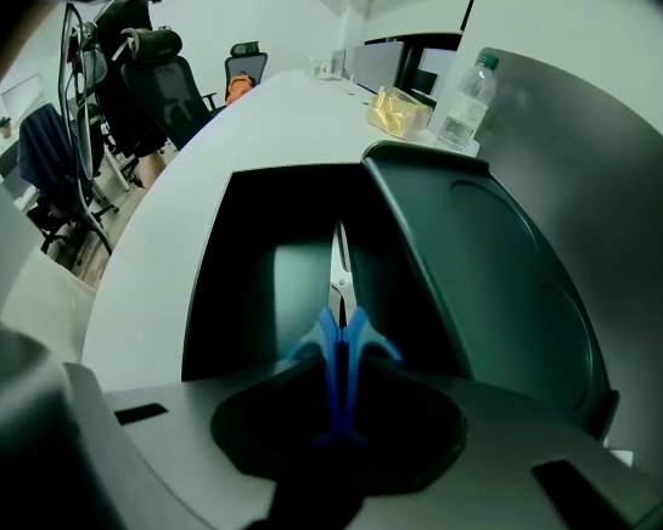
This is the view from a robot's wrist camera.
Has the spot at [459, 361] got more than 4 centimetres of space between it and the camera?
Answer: Yep.
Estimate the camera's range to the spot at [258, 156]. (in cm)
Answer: 26.1 centimetres.
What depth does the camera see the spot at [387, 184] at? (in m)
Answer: 0.114 metres.
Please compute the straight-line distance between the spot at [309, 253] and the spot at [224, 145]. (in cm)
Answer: 30.4 centimetres.
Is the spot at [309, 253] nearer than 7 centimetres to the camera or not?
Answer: Nope.
